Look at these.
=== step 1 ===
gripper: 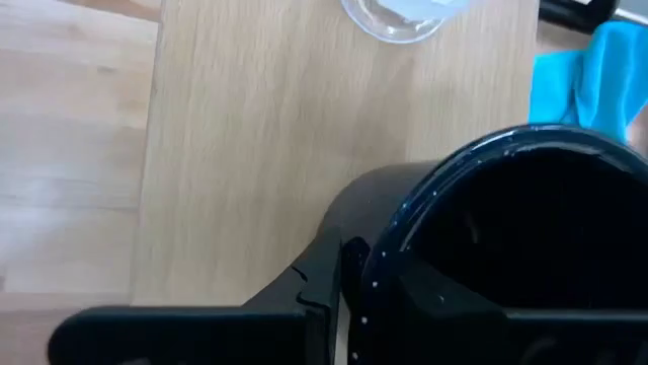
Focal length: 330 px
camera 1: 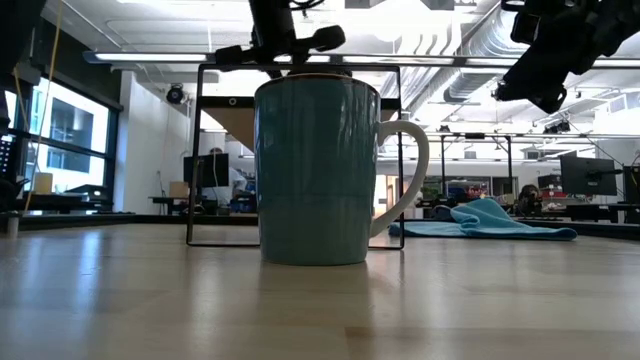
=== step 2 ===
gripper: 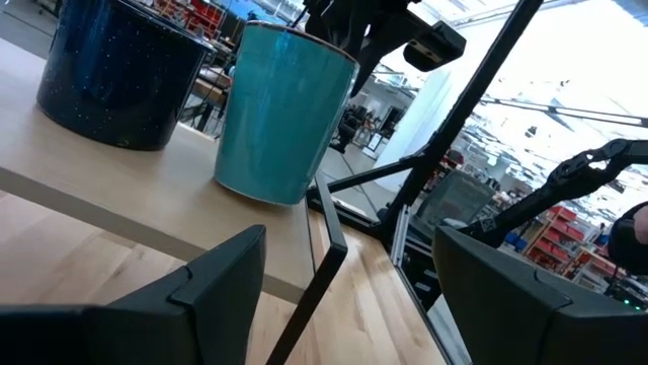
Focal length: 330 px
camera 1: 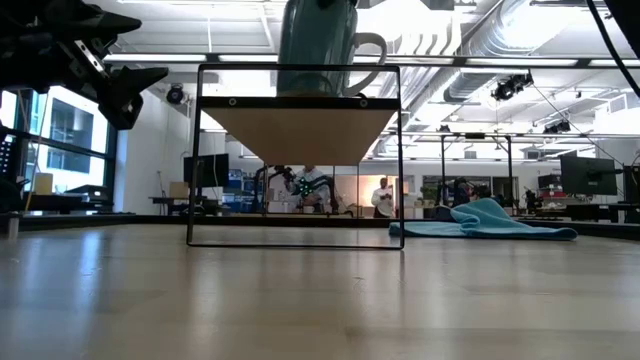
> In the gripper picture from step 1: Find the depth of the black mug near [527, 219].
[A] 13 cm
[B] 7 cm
A
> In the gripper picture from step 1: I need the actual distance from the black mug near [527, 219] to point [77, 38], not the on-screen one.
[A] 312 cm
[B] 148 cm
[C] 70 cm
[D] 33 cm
D
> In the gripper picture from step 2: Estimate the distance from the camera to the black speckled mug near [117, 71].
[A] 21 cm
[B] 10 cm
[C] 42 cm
A
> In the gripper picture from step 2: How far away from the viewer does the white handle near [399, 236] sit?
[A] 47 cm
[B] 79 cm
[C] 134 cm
B
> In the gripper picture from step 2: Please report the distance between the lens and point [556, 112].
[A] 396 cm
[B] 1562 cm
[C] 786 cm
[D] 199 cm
A
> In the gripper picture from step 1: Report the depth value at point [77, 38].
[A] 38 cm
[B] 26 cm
B
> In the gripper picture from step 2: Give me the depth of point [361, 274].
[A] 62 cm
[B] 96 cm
A
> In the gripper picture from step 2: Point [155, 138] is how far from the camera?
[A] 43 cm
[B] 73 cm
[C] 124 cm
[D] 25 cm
D
